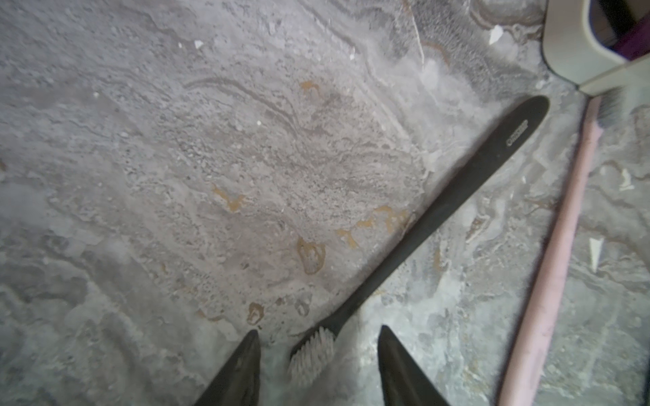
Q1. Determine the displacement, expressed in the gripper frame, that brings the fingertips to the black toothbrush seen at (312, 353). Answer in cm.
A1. left 0.3 / down 0.1 / back 0.6

